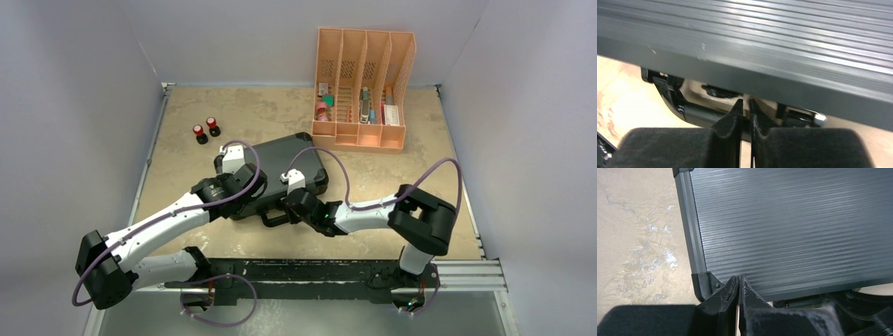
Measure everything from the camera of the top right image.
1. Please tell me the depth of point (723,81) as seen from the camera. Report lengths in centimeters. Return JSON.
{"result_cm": 8.0}
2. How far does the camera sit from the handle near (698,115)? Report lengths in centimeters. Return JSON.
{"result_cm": 15.0}
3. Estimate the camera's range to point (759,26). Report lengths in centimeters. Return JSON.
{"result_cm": 7.0}
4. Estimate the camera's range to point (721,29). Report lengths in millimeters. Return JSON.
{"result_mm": 73}
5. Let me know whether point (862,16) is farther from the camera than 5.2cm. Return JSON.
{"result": true}
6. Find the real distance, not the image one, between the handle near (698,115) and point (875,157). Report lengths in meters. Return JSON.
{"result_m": 0.178}
